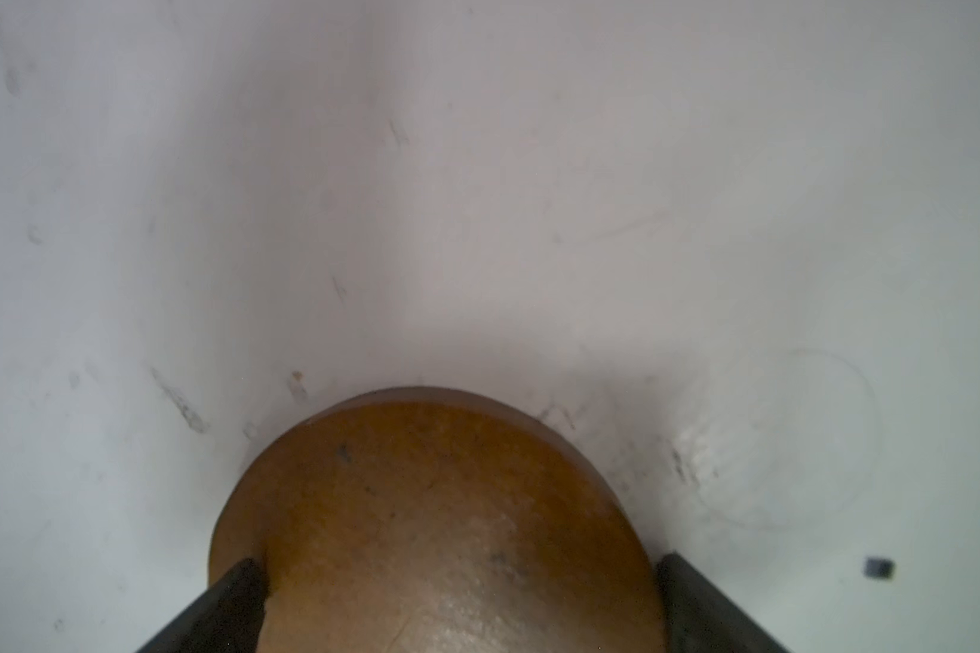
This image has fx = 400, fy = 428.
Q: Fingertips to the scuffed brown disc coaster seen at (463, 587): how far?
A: 0.7 cm.
